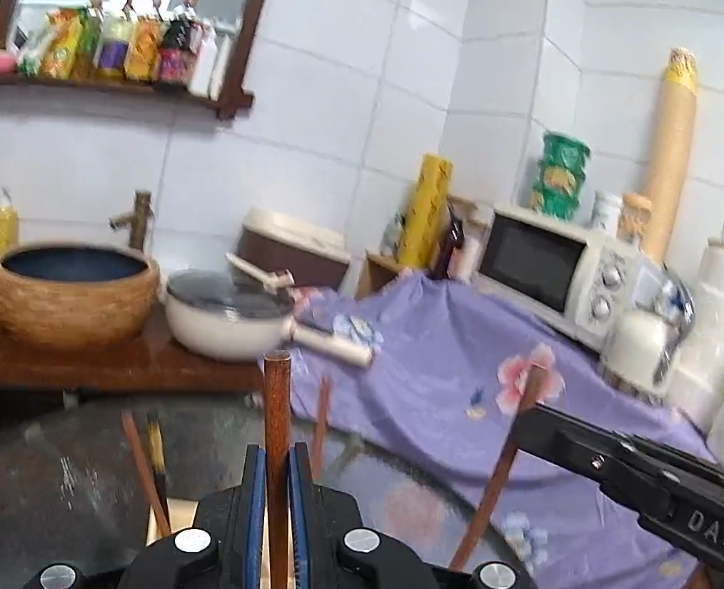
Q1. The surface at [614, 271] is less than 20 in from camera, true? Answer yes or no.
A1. no

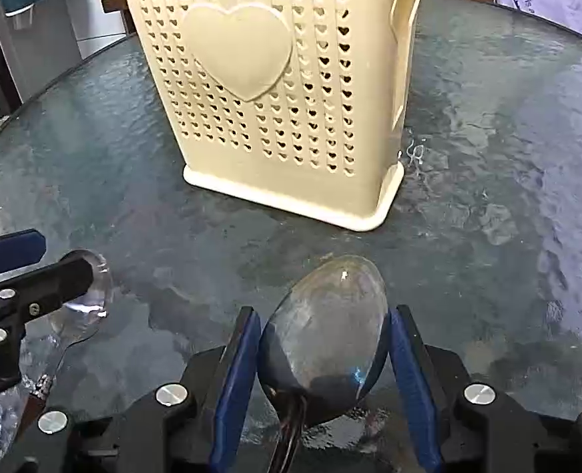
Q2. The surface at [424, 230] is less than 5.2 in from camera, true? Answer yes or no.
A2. no

